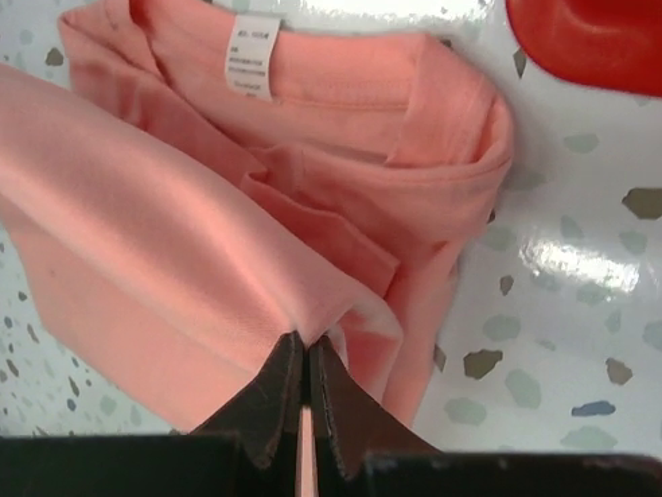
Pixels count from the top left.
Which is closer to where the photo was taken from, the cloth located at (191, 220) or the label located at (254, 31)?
The cloth
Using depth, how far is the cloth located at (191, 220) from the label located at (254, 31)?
Around 4.6 in
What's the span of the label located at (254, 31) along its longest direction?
Around 1.3 in
